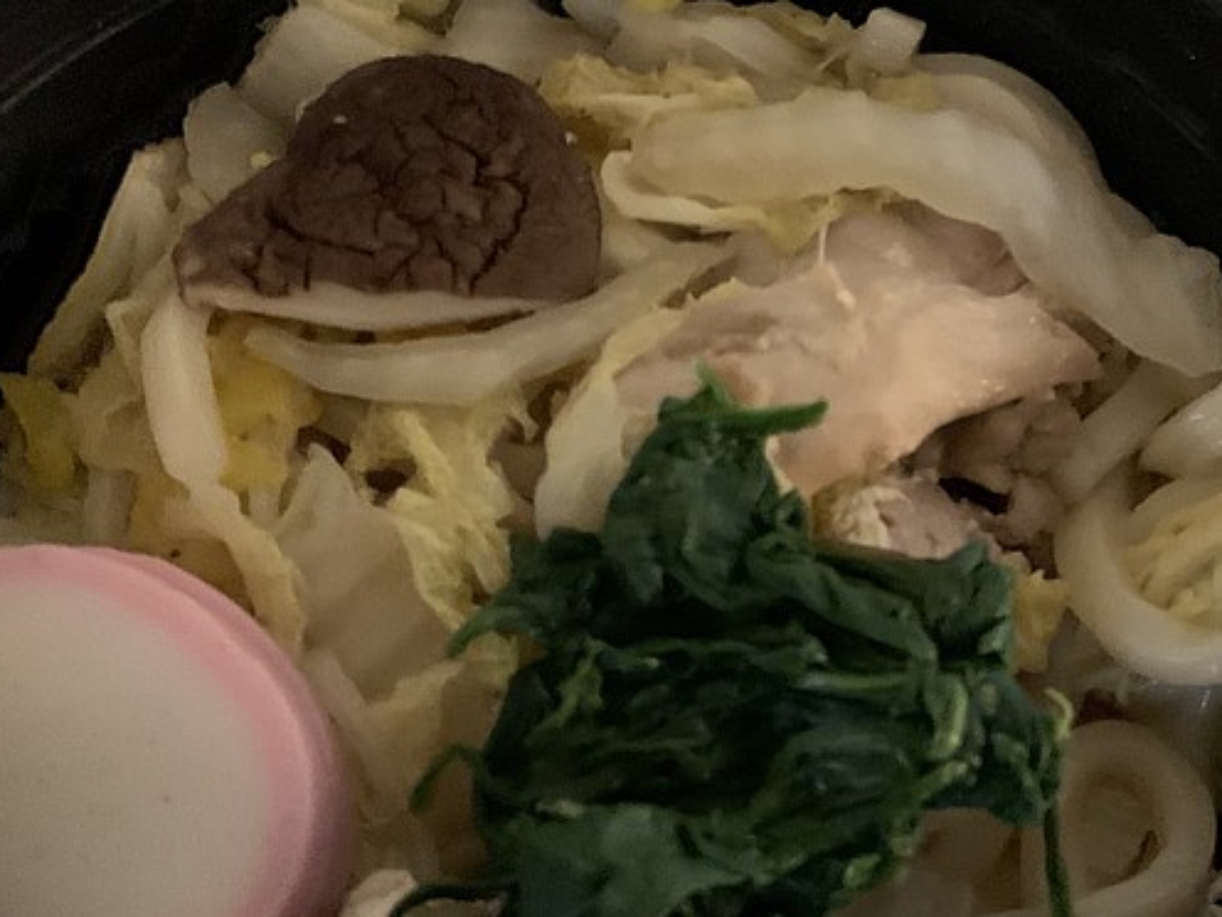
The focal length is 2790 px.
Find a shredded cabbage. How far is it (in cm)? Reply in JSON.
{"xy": [962, 188], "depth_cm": 31.7}
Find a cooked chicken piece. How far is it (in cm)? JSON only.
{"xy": [865, 348], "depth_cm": 31.4}
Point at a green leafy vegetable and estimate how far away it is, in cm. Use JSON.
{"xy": [710, 794], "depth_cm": 28.2}
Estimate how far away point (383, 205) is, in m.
0.312
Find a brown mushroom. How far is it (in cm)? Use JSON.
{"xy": [405, 205], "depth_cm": 31.1}
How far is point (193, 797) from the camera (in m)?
0.290
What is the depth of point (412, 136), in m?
0.313
